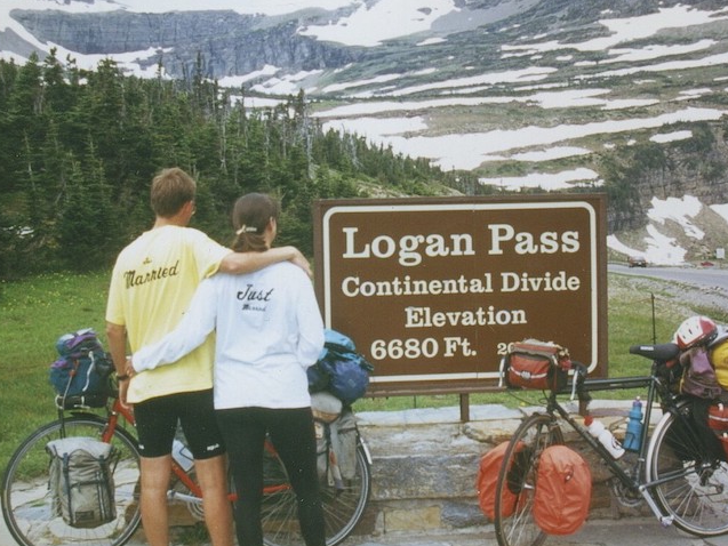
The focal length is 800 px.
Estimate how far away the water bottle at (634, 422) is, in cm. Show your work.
Edges: (638, 399), (630, 452)
Real size ≈ 30.5 cm
Size in pixels = √((638 − 630)² + (452 − 399)²) = 54 px
Depth = focal length × real size / size in pixels = 800 × 30.5 / 54 = 451.9 cm
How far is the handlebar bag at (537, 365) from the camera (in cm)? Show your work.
Edges: (501, 364), (573, 364)
Real size ≈ 38.1 cm
Size in pixels = 573 − 501 = 72 px
Depth = focal length × real size / size in pixels = 800 × 38.1 / 72 = 423.3 cm
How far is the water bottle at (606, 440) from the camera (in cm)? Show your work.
Edges: (585, 417), (622, 455)
Real size ≈ 30.0 cm
Size in pixels = √((622 − 585)² + (455 − 417)²) = 53 px
Depth = focal length × real size / size in pixels = 800 × 30.0 / 53 = 452.8 cm
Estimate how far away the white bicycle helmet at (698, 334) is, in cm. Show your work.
Edges: (672, 340), (717, 324)
Real size ≈ 26.3 cm
Size in pixels = √((717 − 672)² + (340 − 324)²) = 48 px
Depth = focal length × real size / size in pixels = 800 × 26.3 / 48 = 438.3 cm
